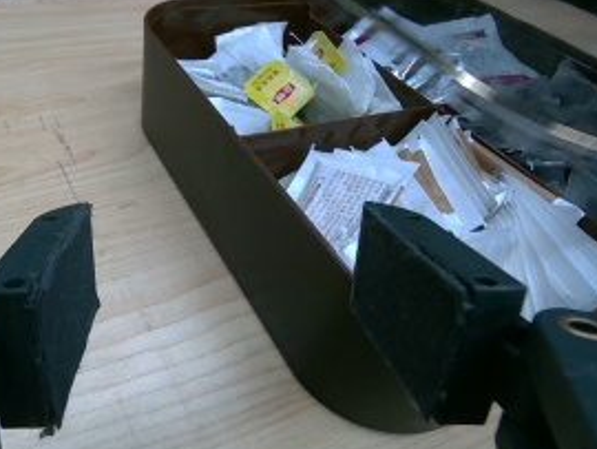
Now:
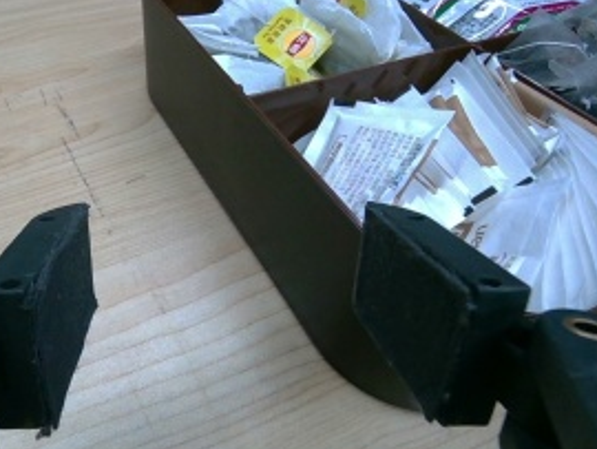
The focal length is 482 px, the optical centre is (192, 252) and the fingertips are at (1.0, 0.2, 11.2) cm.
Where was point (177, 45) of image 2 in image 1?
[175, 85]
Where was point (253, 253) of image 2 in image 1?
[234, 280]
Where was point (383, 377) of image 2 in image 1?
[357, 392]
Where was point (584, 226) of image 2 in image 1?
[526, 269]
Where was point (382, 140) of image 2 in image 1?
[356, 184]
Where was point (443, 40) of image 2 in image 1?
[411, 101]
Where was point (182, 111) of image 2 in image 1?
[174, 145]
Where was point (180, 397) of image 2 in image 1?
[163, 408]
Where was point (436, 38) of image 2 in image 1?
[405, 98]
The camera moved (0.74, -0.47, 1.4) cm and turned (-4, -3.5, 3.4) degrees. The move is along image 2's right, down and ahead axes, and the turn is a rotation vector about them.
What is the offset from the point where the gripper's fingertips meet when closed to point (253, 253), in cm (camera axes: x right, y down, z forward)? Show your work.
Same point in image 1: (234, 280)
Lens distortion: small, but there's too little parallax to triangulate reliably
Depth ~ 20.3 cm
Right of the camera = (x - centre x) * depth / focal length = (253 - 192) * 20.3 / 482 = 2.6 cm
Down from the camera = (y - centre y) * depth / focal length = (253 - 252) * 20.3 / 482 = 0.0 cm
From the fingertips = (right, down, depth) - fingertips = (2.6, 0.0, 20.3) - (1.0, 0.2, 11.2) = (1.6, -0.2, 9.1) cm
If I closed now, would that point be between the fingertips? no
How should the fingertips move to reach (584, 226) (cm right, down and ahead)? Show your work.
Same point in image 1: (526, 269)
Lens distortion: small
Without the rotation = (526, 269) rotated by (4, 3.5, -3.4) degrees = (572, 214)
Disparity in x = 572 - 584 = -12 px
Pixels from centre = 572 - 192 = 380 px
Depth = (focal length * move right - pixels from centre * move ahead) / disparity = (482 * 0.74 - 380 * 1.4) / (-12) = (356.68 - 532) / (-12) = -175.32 / (-12) = 14.6 cm
Right of the camera = (x - centre x) * depth / focal length = (584 - 192) * 14.6 / 482 = 11.9 cm
Down from the camera = (y - centre y) * depth / focal length = (226 - 252) * 14.6 / 482 = -0.8 cm
From the fingertips = (right, down, depth) - fingertips = (11.9, -0.8, 14.6) - (1.0, 0.2, 11.2) = (10.9, -1.0, 3.4) cm
If I closed now, would that point be between the fingertips? no
